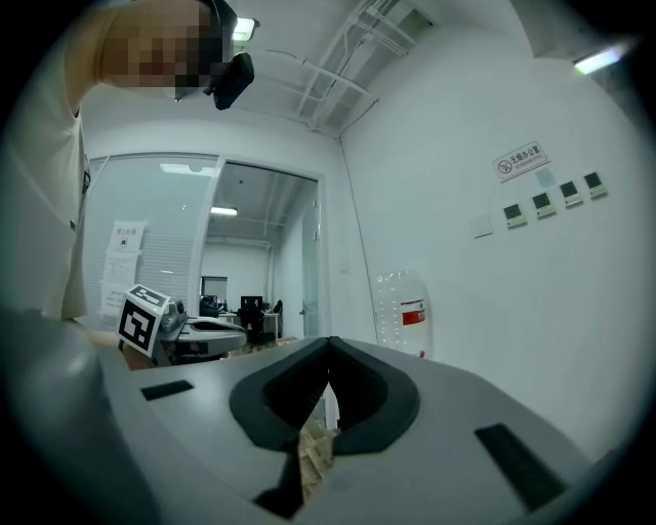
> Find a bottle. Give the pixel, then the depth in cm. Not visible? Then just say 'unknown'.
<401, 307>, 63.7 centimeters
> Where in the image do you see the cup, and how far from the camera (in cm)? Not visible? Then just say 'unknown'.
unknown
